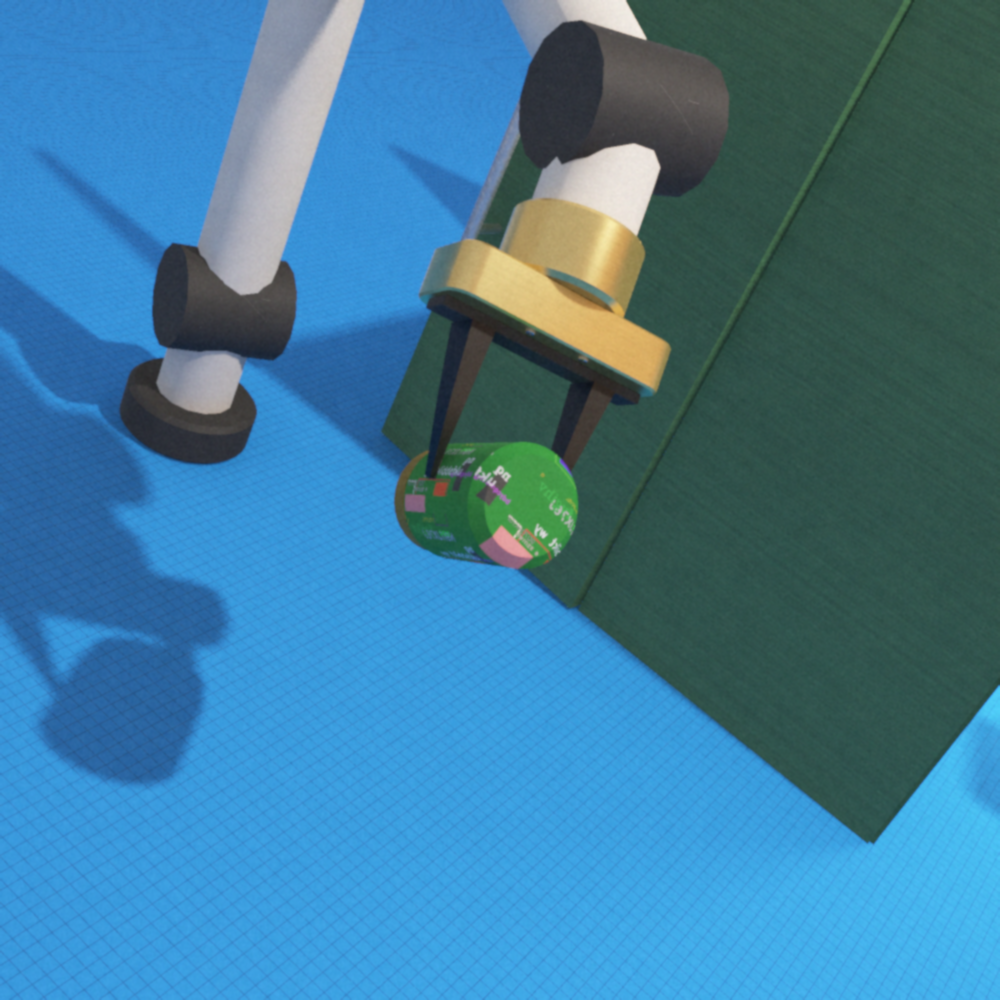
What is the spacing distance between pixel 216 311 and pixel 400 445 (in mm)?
244

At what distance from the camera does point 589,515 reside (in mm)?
1060

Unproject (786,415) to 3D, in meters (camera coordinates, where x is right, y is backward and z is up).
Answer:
(0.199, -0.955, 0.059)

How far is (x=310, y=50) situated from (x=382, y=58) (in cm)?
123.4

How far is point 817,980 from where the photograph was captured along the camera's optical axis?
0.868m

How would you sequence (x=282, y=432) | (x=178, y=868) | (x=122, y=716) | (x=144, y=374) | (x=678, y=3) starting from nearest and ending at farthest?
(x=178, y=868) < (x=122, y=716) < (x=678, y=3) < (x=144, y=374) < (x=282, y=432)

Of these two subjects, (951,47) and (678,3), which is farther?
(678,3)

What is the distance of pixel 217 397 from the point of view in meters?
1.044

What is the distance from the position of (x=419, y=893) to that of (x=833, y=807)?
360 mm

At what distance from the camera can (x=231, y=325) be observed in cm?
99.6

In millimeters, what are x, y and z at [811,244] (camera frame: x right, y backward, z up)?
(207, -915, 170)

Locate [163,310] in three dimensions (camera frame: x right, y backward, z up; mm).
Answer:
(-248, -1014, 140)

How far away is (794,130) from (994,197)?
0.135 m

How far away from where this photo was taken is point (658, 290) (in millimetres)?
985

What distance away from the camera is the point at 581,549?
107.1cm

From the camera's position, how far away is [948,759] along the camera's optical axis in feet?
3.718

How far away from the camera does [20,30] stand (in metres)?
1.610

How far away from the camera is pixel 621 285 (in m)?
0.705

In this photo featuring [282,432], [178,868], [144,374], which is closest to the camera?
[178,868]

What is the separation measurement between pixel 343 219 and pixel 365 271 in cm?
11.8

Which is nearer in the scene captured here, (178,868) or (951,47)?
(178,868)

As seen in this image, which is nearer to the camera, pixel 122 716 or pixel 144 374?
pixel 122 716

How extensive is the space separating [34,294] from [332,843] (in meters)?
0.592
